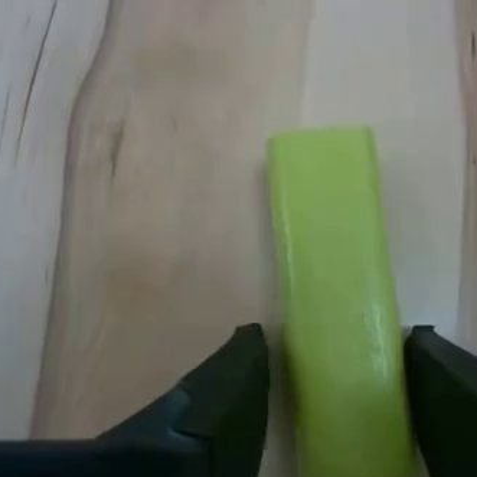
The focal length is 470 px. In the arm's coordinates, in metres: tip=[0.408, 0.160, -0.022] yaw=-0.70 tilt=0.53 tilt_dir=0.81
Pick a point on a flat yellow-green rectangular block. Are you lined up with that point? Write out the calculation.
Flat yellow-green rectangular block: at (333, 359)
Where the gripper would land: (338, 345)
Error right in the image ≈ -0.004 m
Error up in the image ≈ -0.003 m
Image right, in the arm's axes = (cos(yaw), sin(yaw)) = (cos(-0.70), sin(-0.70)) = (0.765, -0.644)
Image up, in the arm's axes = (-sin(yaw), cos(yaw)) = (0.644, 0.765)
Move = error right × image right + error up × image up = -0.004 × (0.765, -0.644) + (-0.003) × (0.644, 0.765) = (-0.005, 0.000) m
New position = tip + move = (0.408, 0.160) + (-0.005, 0.000) = (0.403, 0.160) m
Distance to move = √((-0.005)² + 0.000²) = 0.005 m
Lined up (within 0.02 m)? 0.005 < 0.02, so yes
